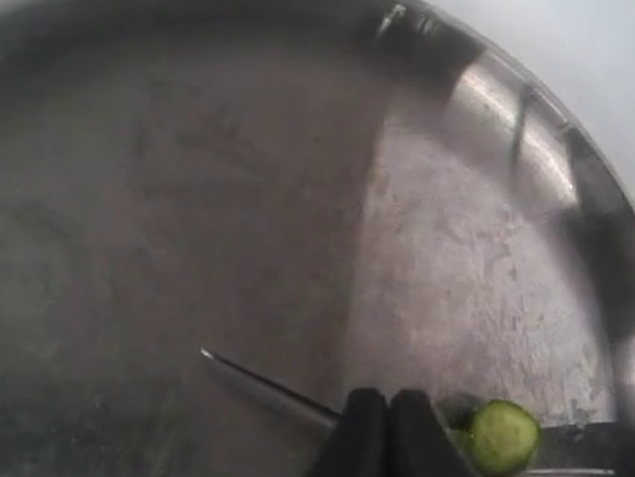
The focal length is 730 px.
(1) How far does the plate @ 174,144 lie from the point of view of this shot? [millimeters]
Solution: 165 millimeters
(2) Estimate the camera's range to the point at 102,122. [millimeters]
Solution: 160 millimeters
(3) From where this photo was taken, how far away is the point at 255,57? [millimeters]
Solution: 176 millimeters
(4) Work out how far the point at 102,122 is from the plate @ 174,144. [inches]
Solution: 0.6 inches
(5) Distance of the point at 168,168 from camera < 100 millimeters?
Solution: nope
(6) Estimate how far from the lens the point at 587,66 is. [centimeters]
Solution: 23.7 centimeters
